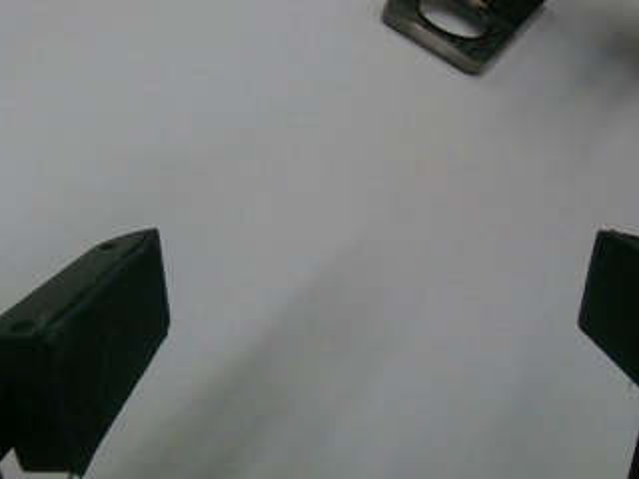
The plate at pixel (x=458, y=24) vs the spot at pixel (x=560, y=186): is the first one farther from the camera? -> yes
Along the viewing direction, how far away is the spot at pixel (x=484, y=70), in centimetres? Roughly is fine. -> 29 cm
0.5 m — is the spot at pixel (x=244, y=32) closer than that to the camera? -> yes
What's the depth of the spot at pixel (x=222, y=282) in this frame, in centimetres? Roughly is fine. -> 16 cm
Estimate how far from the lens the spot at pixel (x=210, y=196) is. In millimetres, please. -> 182 mm
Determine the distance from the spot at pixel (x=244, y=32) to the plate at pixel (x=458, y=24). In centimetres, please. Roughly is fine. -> 16 cm
